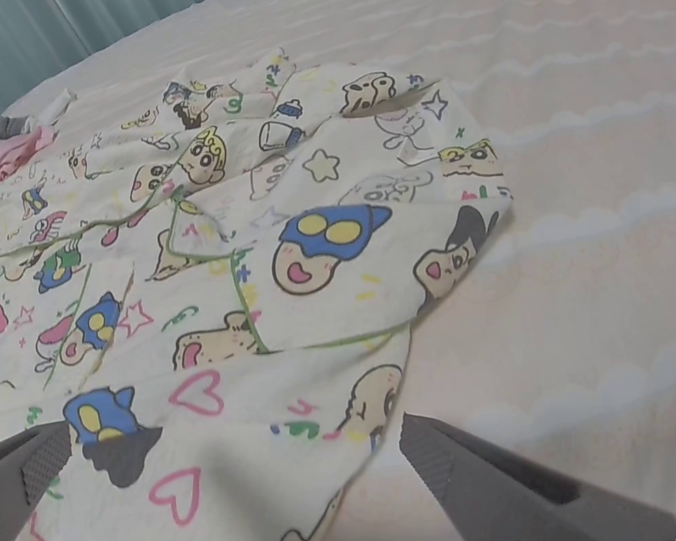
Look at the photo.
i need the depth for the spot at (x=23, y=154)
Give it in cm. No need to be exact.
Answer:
41 cm.
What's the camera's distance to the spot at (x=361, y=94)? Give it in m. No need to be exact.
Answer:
0.24 m.
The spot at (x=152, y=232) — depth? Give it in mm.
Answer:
207 mm.
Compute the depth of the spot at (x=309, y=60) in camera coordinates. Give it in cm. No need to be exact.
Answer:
35 cm.
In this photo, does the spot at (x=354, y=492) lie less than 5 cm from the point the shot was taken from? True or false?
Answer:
False.
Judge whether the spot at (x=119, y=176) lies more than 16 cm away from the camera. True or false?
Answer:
True.
